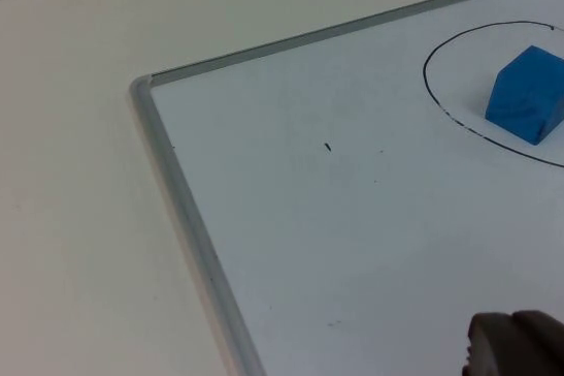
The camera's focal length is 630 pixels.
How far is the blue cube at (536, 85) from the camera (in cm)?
49.2
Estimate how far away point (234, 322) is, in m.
0.422
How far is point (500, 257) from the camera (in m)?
0.450
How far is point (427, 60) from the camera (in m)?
0.599
